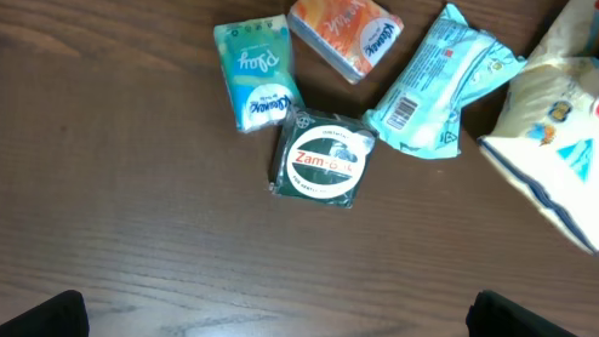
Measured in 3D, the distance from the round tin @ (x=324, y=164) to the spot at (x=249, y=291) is 11.7cm.
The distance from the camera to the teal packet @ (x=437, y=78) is 29.7cm.
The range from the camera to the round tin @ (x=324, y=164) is 27.8cm.
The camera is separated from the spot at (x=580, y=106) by 28.0cm.
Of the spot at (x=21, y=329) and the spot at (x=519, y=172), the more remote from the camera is the spot at (x=519, y=172).
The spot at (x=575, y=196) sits 28.5cm from the camera.
